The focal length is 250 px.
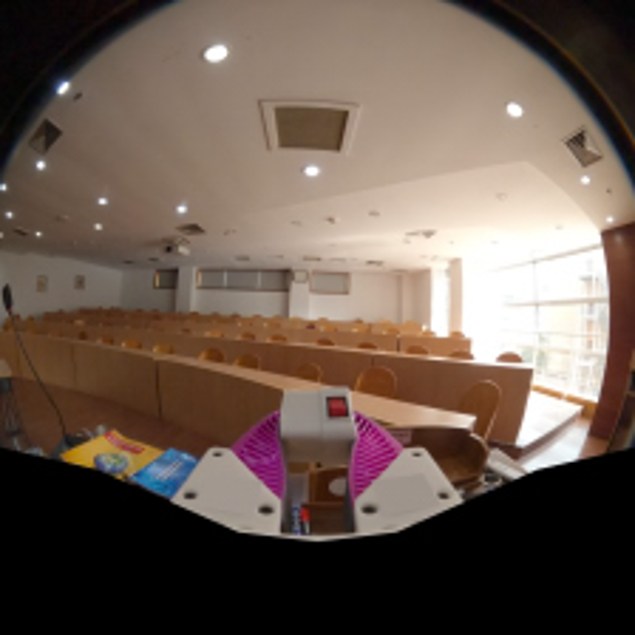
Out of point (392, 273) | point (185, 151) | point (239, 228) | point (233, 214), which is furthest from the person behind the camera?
point (392, 273)

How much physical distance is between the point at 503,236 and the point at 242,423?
13.258 ft

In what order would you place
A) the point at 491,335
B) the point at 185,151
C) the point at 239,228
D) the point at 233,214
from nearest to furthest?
1. the point at 185,151
2. the point at 233,214
3. the point at 239,228
4. the point at 491,335

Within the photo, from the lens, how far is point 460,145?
1.11 meters

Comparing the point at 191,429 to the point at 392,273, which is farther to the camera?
the point at 392,273

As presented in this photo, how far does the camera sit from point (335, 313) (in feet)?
23.58

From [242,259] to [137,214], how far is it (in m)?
3.64

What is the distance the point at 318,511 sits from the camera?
1.227 feet

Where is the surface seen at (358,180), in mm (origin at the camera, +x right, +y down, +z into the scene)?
(351, -1176, 1889)

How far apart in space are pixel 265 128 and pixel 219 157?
0.50 meters

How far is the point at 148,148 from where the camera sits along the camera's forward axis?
1101 millimetres

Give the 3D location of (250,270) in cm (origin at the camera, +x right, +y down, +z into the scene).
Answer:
(-205.3, -140.6, 734.6)

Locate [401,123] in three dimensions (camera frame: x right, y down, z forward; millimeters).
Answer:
(485, -1124, 1042)

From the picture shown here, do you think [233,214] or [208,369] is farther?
[233,214]

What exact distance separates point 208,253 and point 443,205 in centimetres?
476.6

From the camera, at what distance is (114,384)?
2302 millimetres

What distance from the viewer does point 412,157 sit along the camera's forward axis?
1.41m

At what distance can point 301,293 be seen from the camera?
7238 millimetres

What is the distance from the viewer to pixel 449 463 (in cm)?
46.1

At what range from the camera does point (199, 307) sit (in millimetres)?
7194

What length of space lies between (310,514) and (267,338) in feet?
11.98

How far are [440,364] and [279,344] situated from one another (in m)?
2.01
